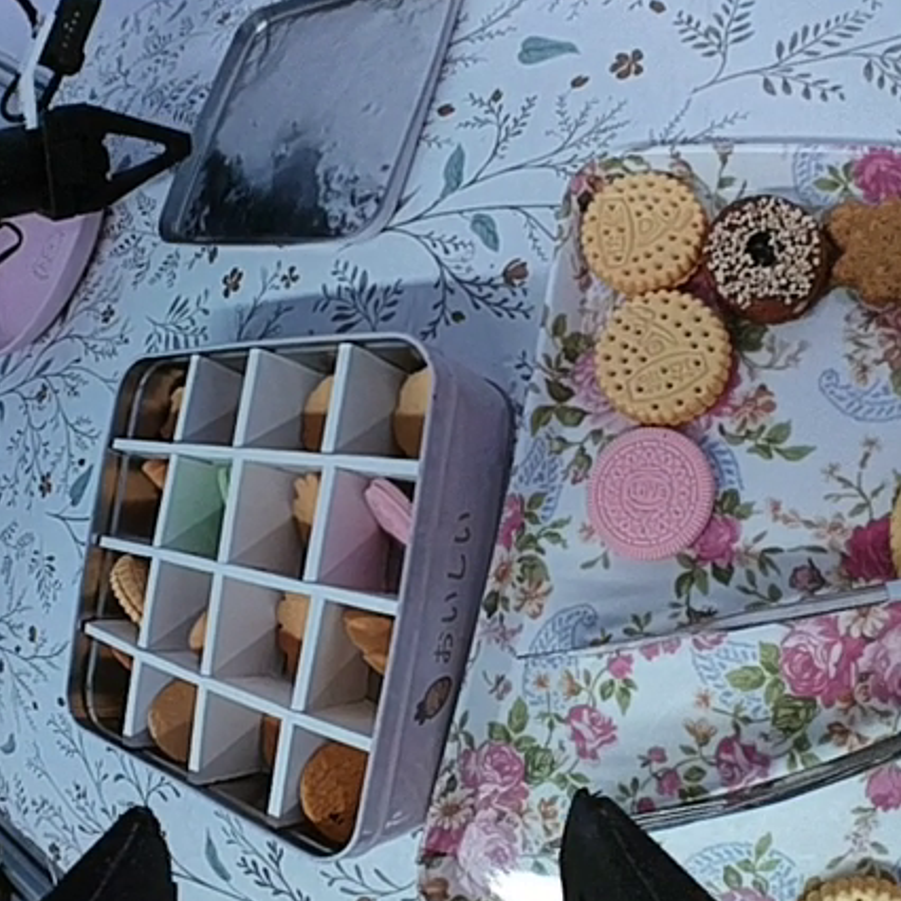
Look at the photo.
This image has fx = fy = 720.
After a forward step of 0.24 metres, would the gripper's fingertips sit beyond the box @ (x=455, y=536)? yes
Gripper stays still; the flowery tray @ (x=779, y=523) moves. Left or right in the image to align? left
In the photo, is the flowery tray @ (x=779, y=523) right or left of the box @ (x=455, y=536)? right
